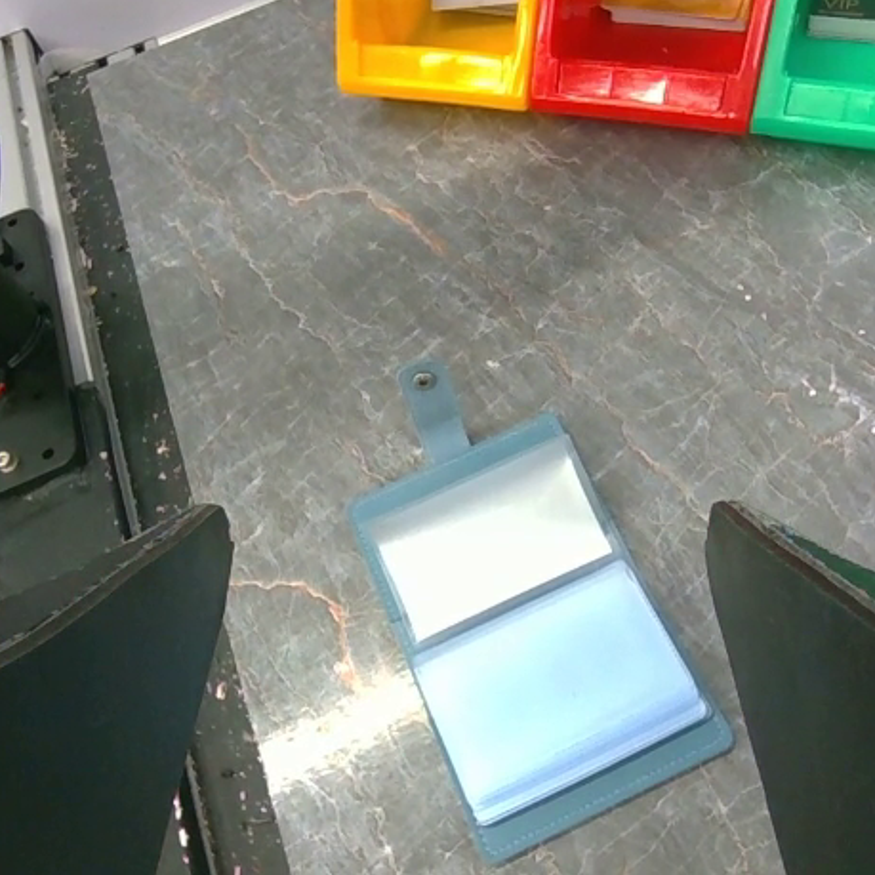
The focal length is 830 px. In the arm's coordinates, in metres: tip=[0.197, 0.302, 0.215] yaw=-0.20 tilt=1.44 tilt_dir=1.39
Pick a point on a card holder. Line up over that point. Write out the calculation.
Card holder: at (570, 708)
Where the gripper would land: (535, 733)
Error right in the image ≈ 0.014 m
Error up in the image ≈ 0.009 m
Image right, in the arm's axes = (cos(yaw), sin(yaw)) = (cos(-0.20), sin(-0.20)) = (0.980, -0.199)
Image up, in the arm's axes = (-sin(yaw), cos(yaw)) = (0.199, 0.980)
Move = error right × image right + error up × image up = 0.014 × (0.980, -0.199) + 0.009 × (0.199, 0.980) = (0.016, 0.006) m
Target = tip + move = (0.197, 0.302) + (0.016, 0.006) = (0.213, 0.308) m
Distance to move = √(0.016² + 0.006²) = 0.017 m
Already lined up (within 0.02 m)? 0.017 < 0.02, so yes
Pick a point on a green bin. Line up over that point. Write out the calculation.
Green bin: at (862, 96)
Where the gripper would land: (535, 733)
Error right in the image ≈ 0.176 m
Error up in the image ≈ 0.288 m
Image right, in the arm's axes = (cos(yaw), sin(yaw)) = (cos(-0.20), sin(-0.20)) = (0.980, -0.199)
Image up, in the arm's axes = (-sin(yaw), cos(yaw)) = (0.199, 0.980)
Move = error right × image right + error up × image up = 0.176 × (0.980, -0.199) + 0.288 × (0.199, 0.980) = (0.230, 0.247) m
Target = tip + move = (0.197, 0.302) + (0.230, 0.247) = (0.427, 0.549) m
Distance to move = √(0.230² + 0.247²) = 0.338 m
Already lined up (within 0.02 m)? 0.338 ≥ 0.02, so no
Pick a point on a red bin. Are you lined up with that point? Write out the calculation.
Red bin: at (660, 77)
Where the gripper would land: (535, 733)
Error right in the image ≈ 0.082 m
Error up in the image ≈ 0.322 m
Image right, in the arm's axes = (cos(yaw), sin(yaw)) = (cos(-0.20), sin(-0.20)) = (0.980, -0.199)
Image up, in the arm's axes = (-sin(yaw), cos(yaw)) = (0.199, 0.980)
Move = error right × image right + error up × image up = 0.082 × (0.980, -0.199) + 0.322 × (0.199, 0.980) = (0.144, 0.299) m
Target = tip + move = (0.197, 0.302) + (0.144, 0.299) = (0.341, 0.601) m
Distance to move = √(0.144² + 0.299²) = 0.332 m
Lined up (within 0.02 m)? 0.332 ≥ 0.02, so no
